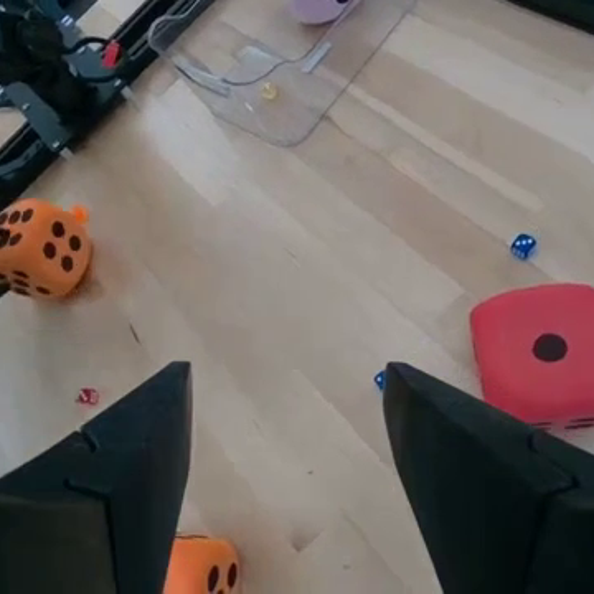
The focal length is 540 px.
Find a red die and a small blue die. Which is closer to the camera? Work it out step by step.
Red die: at (553, 355), depth ~ 30.9 cm
Small blue die: at (523, 245), depth ~ 40.7 cm
Compare the depths: 30.9 < 40.7
Closer: red die
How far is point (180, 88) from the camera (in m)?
0.636
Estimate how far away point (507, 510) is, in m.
0.067
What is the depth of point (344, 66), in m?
0.549
